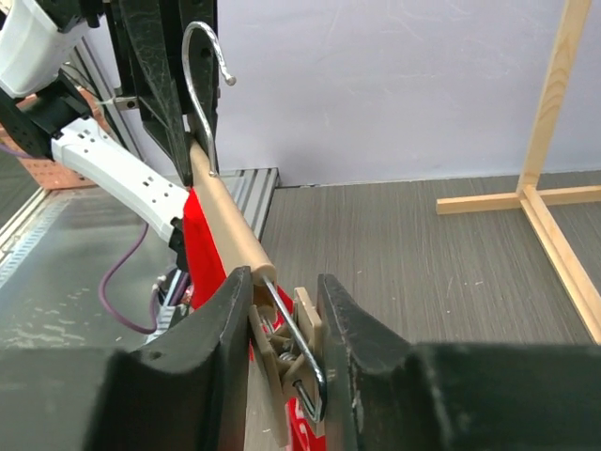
Looking through the camera, the clip located at 293,352 is about 12.5 centimeters away.
Along the camera's viewing axis, the point at 146,207 is 51.9 centimeters out.
The point at 353,340 and the clip located at 293,352 are 4.7 centimeters apart.
The point at 353,340 appears at a camera distance of 8.3 centimeters.
From the lens, the point at 324,87 is about 72.4 centimeters away.
Looking at the point at 36,170 and the point at 158,294, the one further back is the point at 36,170.
Measured from the camera, the point at 323,255 is 65.6 centimeters away.
Measured from the camera, the point at 577,64 is 65.1 centimeters away.
